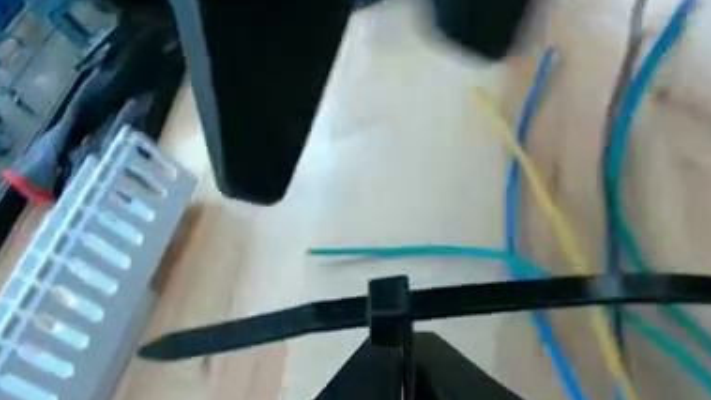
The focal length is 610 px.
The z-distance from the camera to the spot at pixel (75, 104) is 48.3 cm.
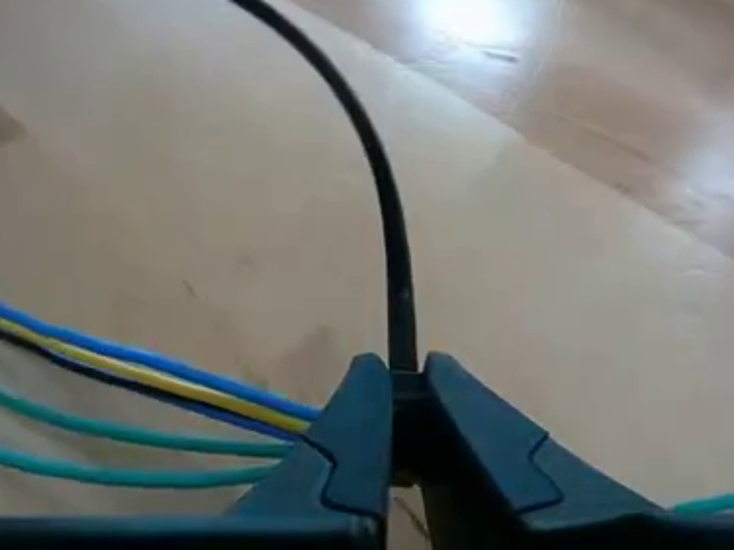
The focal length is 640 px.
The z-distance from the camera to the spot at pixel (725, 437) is 12.5 cm.
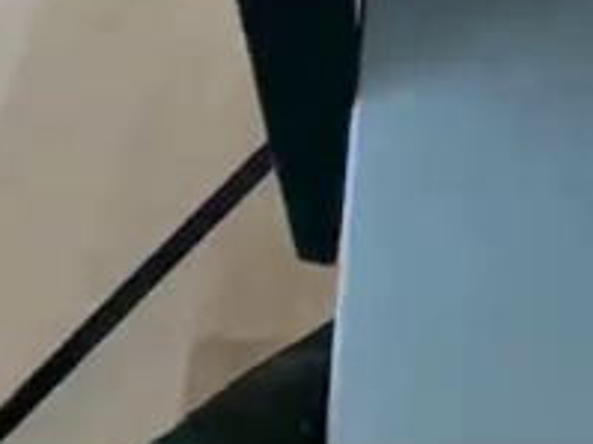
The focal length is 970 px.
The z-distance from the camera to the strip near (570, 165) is 8.9 cm.
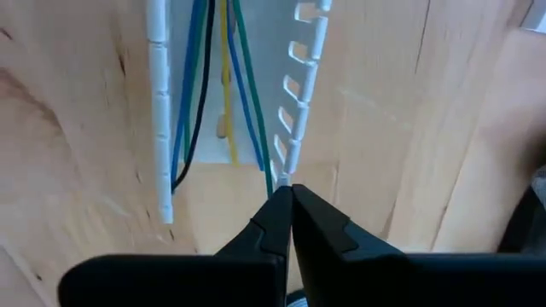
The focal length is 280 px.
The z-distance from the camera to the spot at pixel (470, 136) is 18.6 cm.
